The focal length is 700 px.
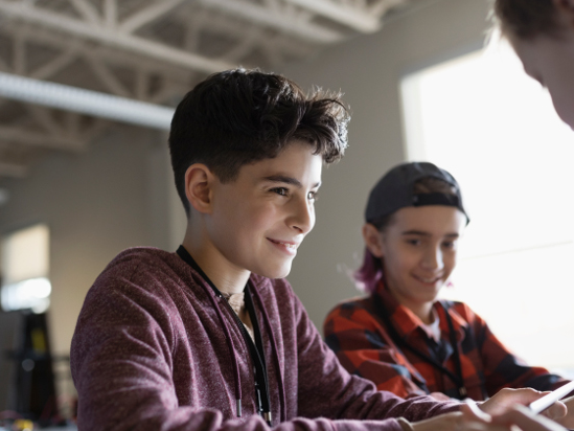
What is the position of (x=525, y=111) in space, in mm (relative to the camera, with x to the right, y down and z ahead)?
(1556, -679, 4597)

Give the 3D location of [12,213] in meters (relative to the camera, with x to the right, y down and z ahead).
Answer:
(-3.75, -0.02, 9.61)

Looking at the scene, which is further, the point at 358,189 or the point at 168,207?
the point at 168,207

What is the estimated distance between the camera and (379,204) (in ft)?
6.22

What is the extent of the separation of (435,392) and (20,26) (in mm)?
5446

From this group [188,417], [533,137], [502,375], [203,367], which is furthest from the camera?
[533,137]

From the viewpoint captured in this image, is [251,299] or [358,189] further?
[358,189]

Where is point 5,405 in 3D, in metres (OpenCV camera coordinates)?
(-1.71, 1.15, 4.28)

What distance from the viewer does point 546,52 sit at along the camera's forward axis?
69 centimetres

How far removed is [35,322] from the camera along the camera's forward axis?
4.72 m

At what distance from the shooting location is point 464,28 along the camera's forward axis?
514cm

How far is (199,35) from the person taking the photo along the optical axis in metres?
6.37

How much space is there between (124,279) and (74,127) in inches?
305

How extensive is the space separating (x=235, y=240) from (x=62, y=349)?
7.86 metres

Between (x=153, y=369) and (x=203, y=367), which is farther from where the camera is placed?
(x=203, y=367)

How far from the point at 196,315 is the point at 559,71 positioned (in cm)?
63

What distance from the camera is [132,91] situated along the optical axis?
7.80 meters

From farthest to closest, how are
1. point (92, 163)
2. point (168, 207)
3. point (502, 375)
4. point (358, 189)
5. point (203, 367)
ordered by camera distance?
1. point (92, 163)
2. point (168, 207)
3. point (358, 189)
4. point (502, 375)
5. point (203, 367)

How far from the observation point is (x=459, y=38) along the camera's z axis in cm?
515

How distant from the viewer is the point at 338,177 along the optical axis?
18.0 ft

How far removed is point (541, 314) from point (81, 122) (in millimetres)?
5792

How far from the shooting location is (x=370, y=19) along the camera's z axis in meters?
5.48

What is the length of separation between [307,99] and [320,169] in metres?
0.12
